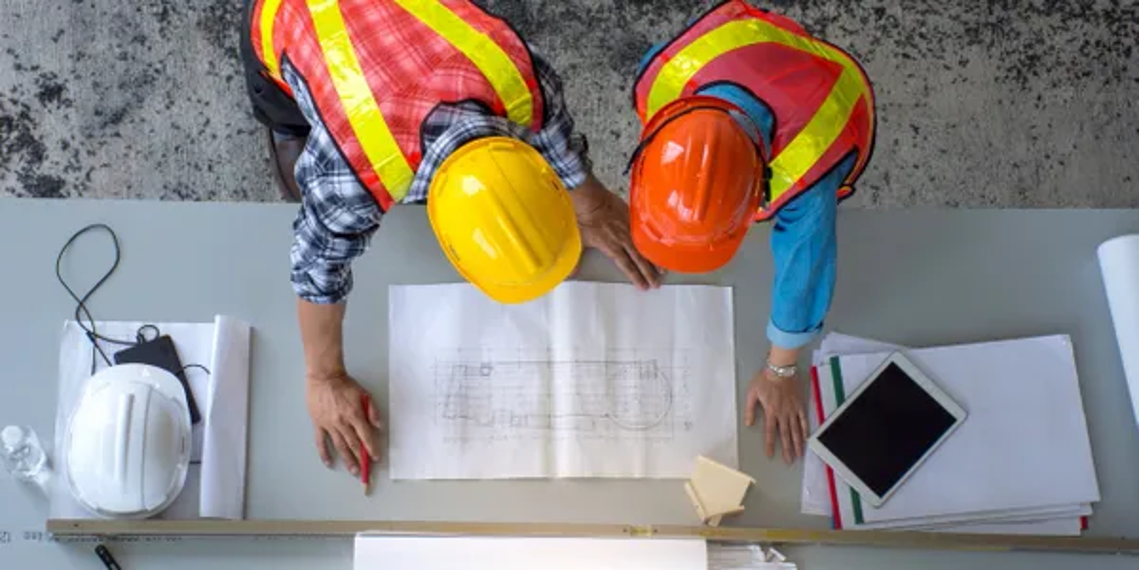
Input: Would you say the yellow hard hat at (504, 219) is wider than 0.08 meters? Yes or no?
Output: yes
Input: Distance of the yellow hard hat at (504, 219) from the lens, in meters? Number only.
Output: 2.17
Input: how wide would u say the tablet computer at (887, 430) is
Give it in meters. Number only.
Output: 0.18
